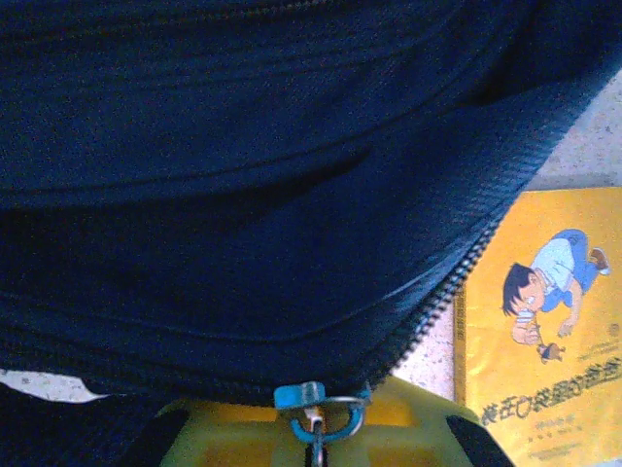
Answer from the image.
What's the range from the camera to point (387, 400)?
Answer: roughly 2.8 inches
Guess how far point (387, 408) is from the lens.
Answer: roughly 2.8 inches
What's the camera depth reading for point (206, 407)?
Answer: roughly 2.6 inches
